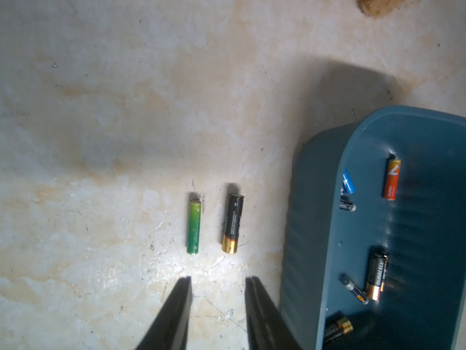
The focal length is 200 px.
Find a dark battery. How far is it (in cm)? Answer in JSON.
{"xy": [235, 203], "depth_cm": 16.8}
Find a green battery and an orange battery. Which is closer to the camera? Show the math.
Green battery: pixel (194, 219), depth ≈ 16.4 cm
Orange battery: pixel (394, 163), depth ≈ 21.5 cm
Compare the depths: 16.4 < 21.5
Closer to the camera: green battery
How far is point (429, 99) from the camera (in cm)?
23.2
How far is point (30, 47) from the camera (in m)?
0.132
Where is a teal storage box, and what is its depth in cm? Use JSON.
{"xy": [425, 225], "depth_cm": 20.7}
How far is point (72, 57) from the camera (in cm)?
13.9
